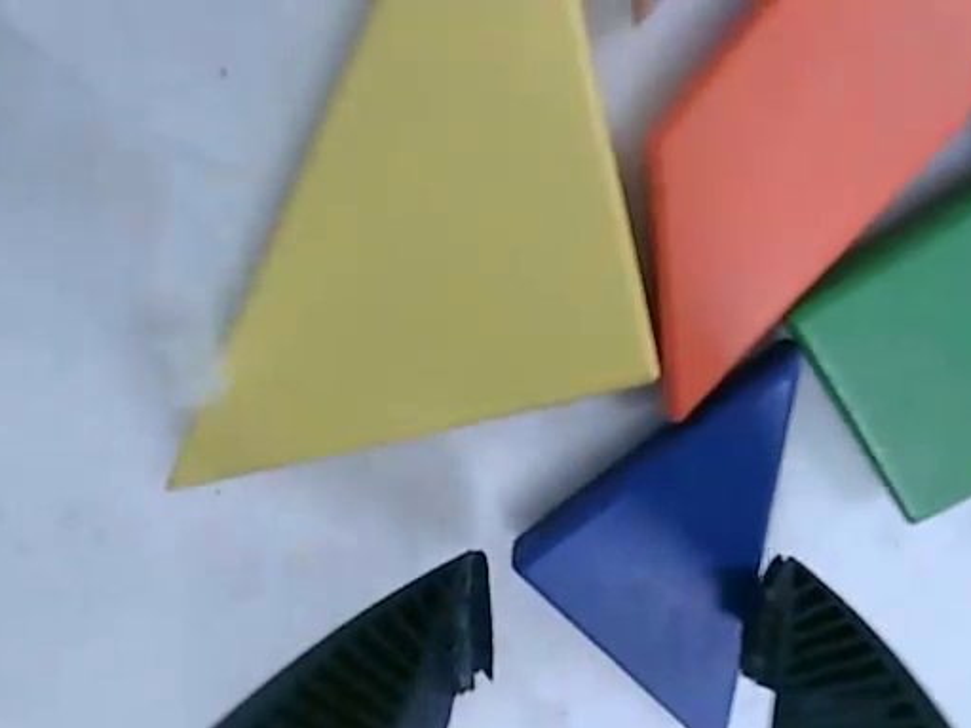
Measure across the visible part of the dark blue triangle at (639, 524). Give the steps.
Actual span ≈ 3.3 cm
Edges: (554, 508), (761, 549)
Span in pixels = √((761 - 554)² + (549 - 508)²) = 211 px
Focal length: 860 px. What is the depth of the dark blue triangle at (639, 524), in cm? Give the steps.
Depth = focal length · actual span / span in pixels = 860 · 3.3 / 211 = 13.5 cm
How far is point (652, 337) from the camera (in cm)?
12.0
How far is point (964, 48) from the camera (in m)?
0.103
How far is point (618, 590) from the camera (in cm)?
13.8
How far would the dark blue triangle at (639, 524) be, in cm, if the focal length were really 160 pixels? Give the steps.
Depth = focal length · actual span / span in pixels = 160 · 3.3 / 211 = 2.5 cm
